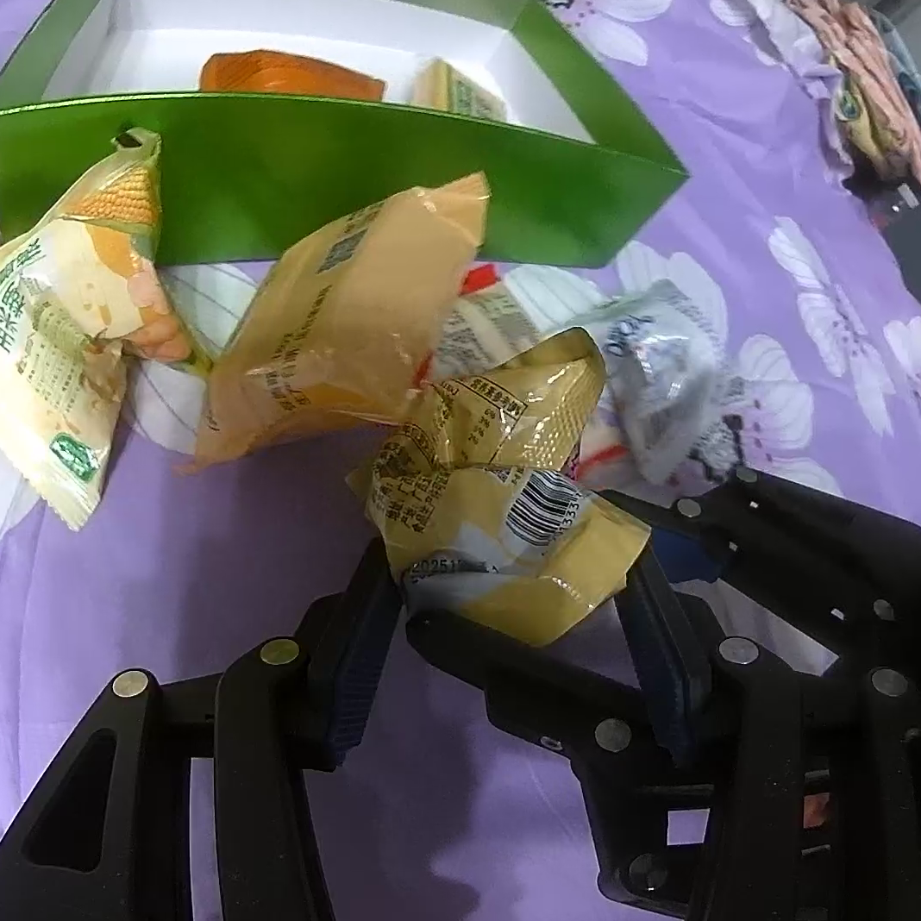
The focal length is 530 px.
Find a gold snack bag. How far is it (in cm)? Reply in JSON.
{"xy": [494, 536], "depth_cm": 9.9}
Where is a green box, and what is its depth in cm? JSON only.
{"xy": [254, 170], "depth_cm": 13.2}
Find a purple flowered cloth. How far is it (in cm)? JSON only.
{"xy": [839, 388], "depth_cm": 35.7}
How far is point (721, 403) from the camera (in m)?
0.207
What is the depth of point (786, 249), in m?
0.418
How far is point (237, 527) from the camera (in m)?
0.128
